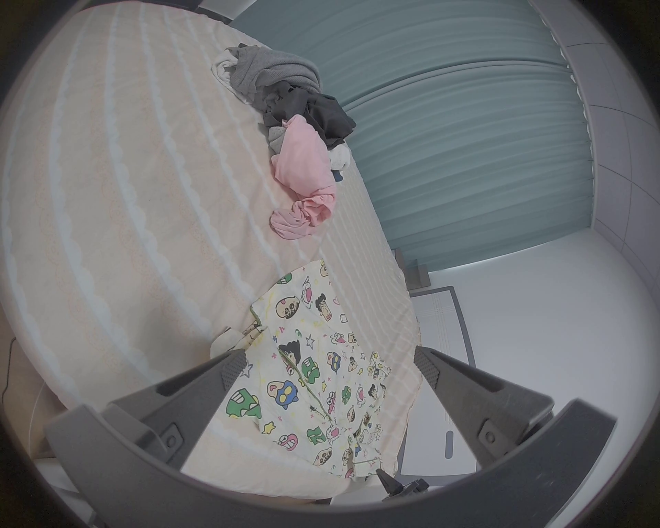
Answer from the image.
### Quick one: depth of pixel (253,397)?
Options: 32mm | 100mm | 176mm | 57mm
176mm

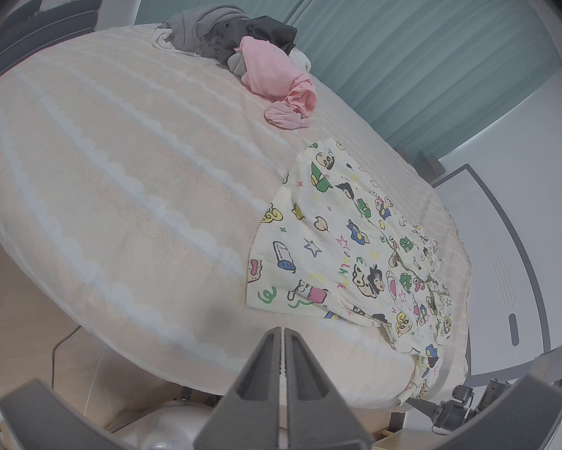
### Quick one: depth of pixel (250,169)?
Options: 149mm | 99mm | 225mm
225mm

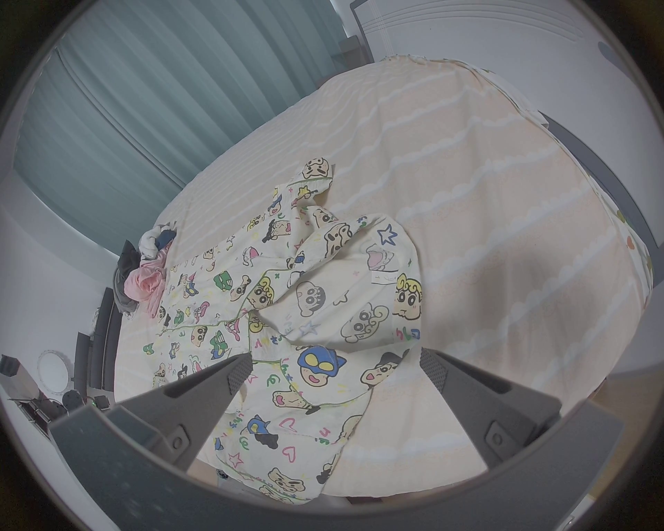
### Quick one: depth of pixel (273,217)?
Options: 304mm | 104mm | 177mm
304mm

